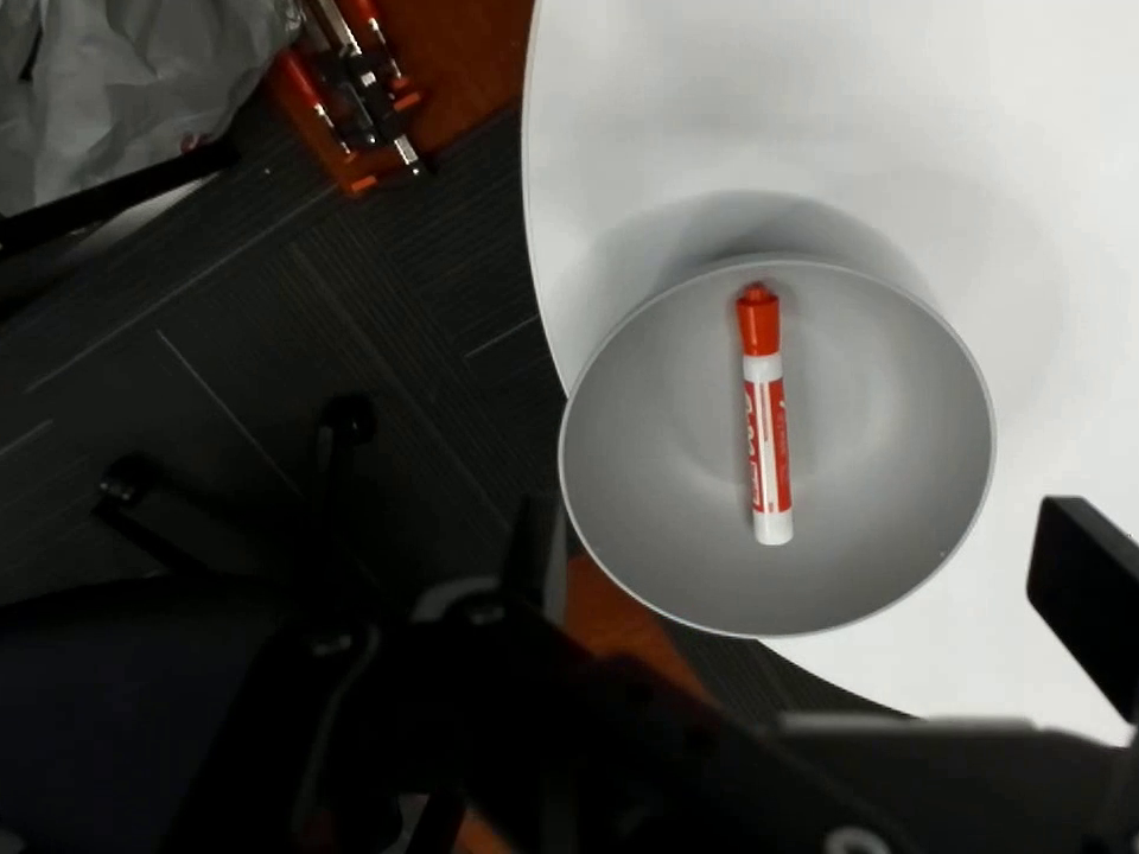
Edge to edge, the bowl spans 17.3 centimetres.
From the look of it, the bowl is 39.7 centimetres from the camera.
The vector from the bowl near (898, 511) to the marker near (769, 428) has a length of 7.2 centimetres.
